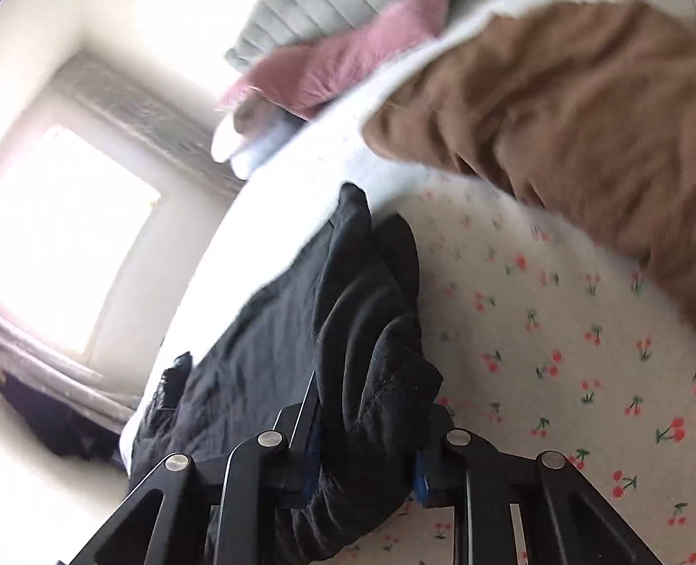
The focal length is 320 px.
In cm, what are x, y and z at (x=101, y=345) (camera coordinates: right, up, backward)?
(-167.0, -39.6, -164.7)

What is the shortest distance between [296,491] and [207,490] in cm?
2.5

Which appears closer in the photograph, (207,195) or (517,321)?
(517,321)

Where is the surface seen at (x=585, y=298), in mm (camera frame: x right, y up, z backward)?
(133, -7, -142)

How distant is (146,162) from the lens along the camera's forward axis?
1844mm

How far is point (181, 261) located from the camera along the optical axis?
78.73 inches

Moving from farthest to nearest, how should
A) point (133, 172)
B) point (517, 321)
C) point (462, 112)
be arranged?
point (133, 172) → point (462, 112) → point (517, 321)

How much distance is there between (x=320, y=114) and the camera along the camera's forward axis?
1087mm

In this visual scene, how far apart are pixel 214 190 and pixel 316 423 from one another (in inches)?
93.67

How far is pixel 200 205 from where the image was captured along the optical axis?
208.2cm

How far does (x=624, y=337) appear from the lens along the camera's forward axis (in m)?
0.114

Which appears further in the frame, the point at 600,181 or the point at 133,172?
the point at 133,172

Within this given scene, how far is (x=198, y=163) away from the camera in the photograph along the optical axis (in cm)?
197.3

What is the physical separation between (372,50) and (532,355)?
1025mm

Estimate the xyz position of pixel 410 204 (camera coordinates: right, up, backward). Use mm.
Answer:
(64, 82, -323)

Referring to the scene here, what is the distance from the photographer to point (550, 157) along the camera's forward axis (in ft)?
0.526

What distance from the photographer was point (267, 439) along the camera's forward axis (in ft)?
0.256

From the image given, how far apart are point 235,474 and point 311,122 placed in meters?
1.239

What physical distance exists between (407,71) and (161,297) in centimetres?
199.5

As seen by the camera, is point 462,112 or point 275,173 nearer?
point 462,112

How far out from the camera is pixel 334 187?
53.6 centimetres

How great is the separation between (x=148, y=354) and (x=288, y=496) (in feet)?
7.441

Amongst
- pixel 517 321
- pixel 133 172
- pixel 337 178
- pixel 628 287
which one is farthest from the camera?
pixel 133 172
